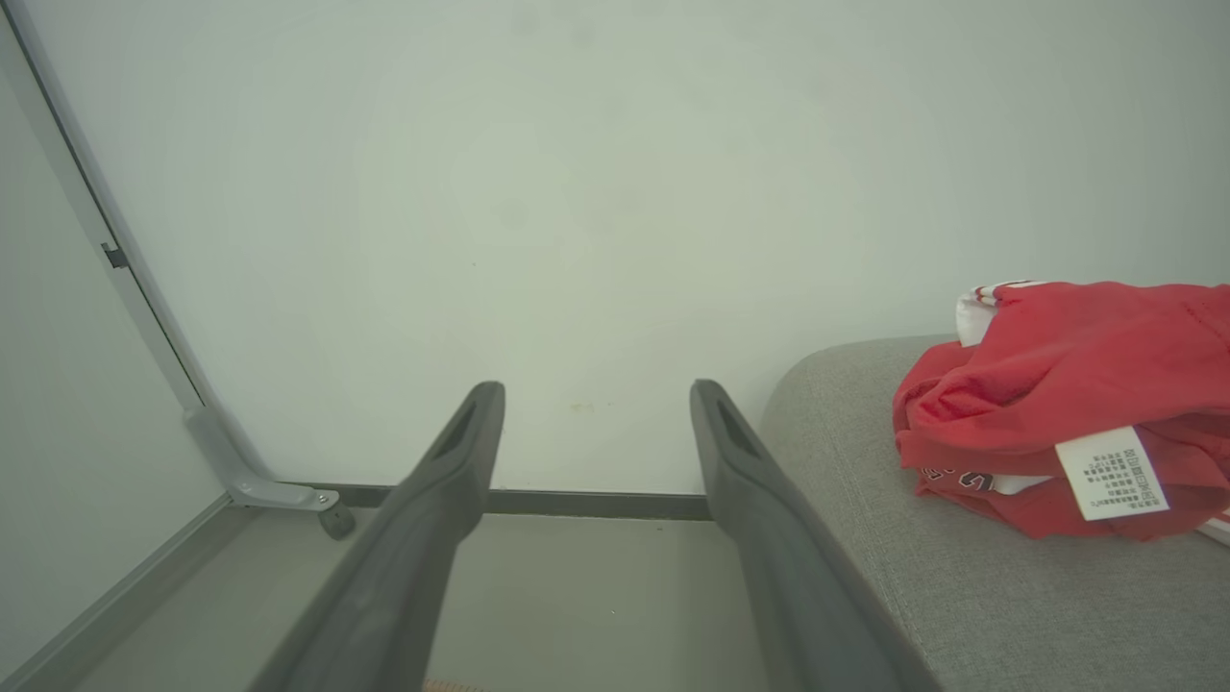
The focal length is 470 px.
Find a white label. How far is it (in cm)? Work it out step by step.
Position in the image: (1112, 474)
Endpoints: (1094, 435), (1127, 515)
Span in the image = sqrt((1127 - 1094)**2 + (515 - 435)**2) = 87 px
True span ~ 3.0 cm
Distance = focal length * true span / span in the image = 470 * 3.0 / 87 = 16.2 cm
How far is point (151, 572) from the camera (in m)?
0.665
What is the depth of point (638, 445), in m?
0.672
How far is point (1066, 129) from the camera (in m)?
0.406
